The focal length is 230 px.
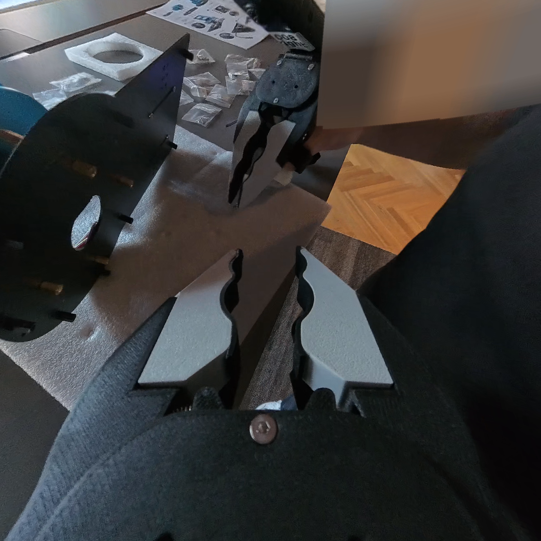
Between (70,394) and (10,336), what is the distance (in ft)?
0.247

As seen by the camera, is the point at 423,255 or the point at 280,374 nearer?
the point at 423,255

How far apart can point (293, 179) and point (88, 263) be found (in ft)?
0.839

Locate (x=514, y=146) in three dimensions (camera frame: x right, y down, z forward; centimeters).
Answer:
(16.3, -8.3, 15.2)

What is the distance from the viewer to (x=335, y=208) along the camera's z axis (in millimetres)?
1748

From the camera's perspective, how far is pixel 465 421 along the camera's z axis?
13.8cm

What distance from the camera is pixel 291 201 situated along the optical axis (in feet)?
0.961

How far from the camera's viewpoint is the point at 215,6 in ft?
1.963

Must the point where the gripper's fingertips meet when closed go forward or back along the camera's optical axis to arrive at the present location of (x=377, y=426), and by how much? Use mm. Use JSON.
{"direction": "back", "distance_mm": 102}

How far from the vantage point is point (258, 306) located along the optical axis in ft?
0.712

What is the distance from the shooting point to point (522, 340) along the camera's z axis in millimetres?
115

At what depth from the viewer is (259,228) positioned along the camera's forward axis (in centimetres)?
26.4

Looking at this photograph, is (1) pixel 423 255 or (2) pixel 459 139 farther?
(2) pixel 459 139

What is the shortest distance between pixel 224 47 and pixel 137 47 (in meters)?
0.185

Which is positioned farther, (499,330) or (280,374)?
(280,374)

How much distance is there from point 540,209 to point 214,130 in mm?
377

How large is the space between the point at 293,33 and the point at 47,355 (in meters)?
0.329

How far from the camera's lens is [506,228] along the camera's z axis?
0.139 meters

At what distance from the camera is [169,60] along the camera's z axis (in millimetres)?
196

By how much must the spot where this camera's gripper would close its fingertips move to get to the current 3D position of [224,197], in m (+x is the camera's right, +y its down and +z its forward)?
(-0.057, -0.076, 0.129)

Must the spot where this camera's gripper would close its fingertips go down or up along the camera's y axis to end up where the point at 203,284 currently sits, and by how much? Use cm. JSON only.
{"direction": "down", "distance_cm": 2.0}

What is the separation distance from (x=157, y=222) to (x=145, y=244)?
0.031 m

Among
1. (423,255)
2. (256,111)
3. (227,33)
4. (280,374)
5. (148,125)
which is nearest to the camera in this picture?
(148,125)

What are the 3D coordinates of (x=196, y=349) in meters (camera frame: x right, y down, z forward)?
(-0.024, 0.025, 0.072)

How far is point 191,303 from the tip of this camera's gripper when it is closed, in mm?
75

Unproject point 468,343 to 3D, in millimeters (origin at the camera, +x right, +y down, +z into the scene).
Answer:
(126, 46, 145)

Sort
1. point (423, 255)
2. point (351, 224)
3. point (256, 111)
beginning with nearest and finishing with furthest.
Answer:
point (423, 255)
point (256, 111)
point (351, 224)
